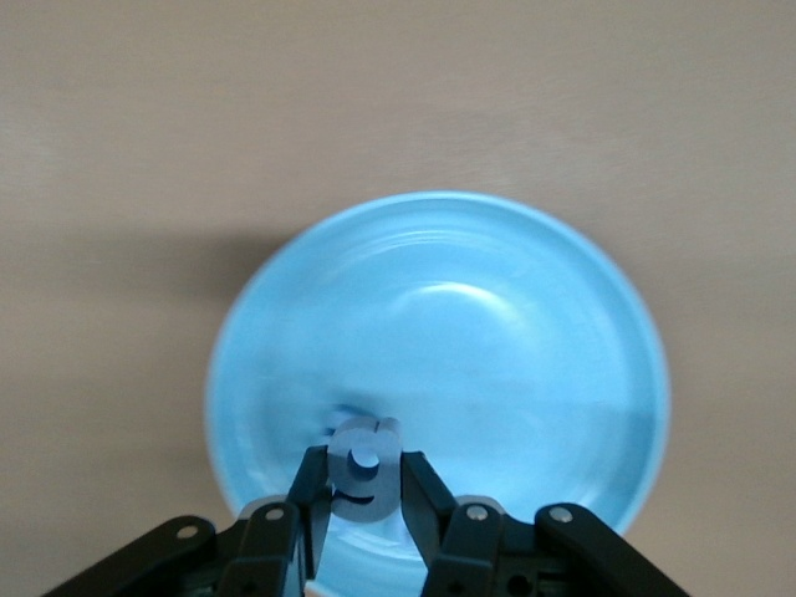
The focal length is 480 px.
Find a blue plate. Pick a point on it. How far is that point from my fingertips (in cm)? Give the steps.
Where the fingertips would meet: at (369, 475), depth ~ 16.4 cm
Blue plate: at (522, 337), depth ~ 21.5 cm
Ahead = object depth - fingertip depth = 21.5 - 16.4 = 5.1 cm
Right of the fingertips ~ 6.5 cm
Down from the fingertips ~ -4.3 cm
Straight-line distance = sqrt(ahead**2 + right**2 + down**2) = sqrt(5.1**2 + 6.5**2 + (-4.3)**2) = 9.3 cm
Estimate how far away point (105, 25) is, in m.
0.200
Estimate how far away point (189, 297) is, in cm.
22.1
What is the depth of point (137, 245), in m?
0.217
